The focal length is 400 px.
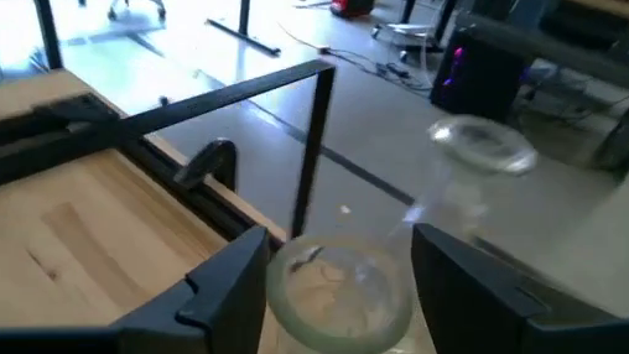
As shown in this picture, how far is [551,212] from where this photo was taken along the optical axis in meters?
1.959

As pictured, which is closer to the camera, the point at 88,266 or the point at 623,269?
the point at 88,266

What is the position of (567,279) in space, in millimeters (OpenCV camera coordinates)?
(999, 404, 1608)

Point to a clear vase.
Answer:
[342, 293]

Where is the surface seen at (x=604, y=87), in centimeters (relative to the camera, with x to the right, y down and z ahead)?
(202.8, -62.8, 284.2)

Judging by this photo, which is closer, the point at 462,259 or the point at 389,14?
the point at 462,259

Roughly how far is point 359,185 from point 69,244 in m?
1.602

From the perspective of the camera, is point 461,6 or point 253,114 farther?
point 461,6

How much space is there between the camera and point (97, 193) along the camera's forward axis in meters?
0.345

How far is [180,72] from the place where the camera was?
243.1 centimetres

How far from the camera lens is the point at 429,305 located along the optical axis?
0.093 m

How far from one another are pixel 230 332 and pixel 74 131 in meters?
0.383

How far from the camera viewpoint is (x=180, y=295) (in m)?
0.066

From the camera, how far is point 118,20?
9.553 feet

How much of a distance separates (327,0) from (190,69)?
2363 millimetres

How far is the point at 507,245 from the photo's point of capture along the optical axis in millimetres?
1698

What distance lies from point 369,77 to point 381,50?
2.125 ft

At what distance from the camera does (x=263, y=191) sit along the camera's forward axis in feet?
5.618
